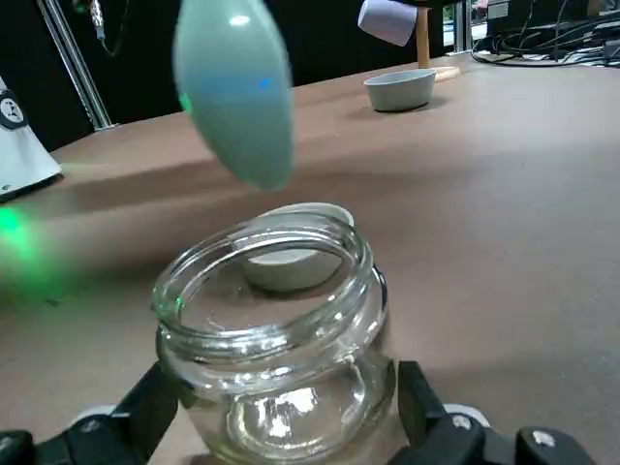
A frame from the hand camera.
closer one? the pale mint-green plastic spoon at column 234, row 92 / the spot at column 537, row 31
From the camera's viewpoint, the closer of the pale mint-green plastic spoon at column 234, row 92 and the spot at column 537, row 31 is the pale mint-green plastic spoon at column 234, row 92.
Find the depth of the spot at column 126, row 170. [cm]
Seen from the camera, the spot at column 126, row 170 lies at a depth of 61 cm.
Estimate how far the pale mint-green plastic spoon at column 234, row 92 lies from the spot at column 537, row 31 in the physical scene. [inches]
The pale mint-green plastic spoon at column 234, row 92 lies at a distance from the spot at column 537, row 31 of about 38 in.
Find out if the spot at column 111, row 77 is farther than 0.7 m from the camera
Yes.
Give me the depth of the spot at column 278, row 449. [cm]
The range from the camera to the spot at column 278, row 449 is 13 cm.
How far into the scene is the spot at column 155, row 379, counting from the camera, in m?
The distance between the lens and the spot at column 155, row 379 is 0.12 m.
